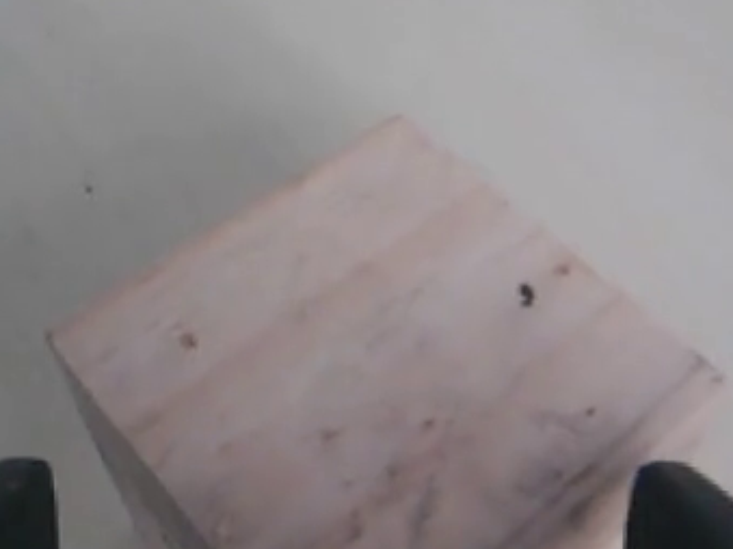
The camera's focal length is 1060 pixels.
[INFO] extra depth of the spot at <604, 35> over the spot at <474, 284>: 0.120 m
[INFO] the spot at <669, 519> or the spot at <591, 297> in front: The spot at <669, 519>
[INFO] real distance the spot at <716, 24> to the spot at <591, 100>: 0.041 m
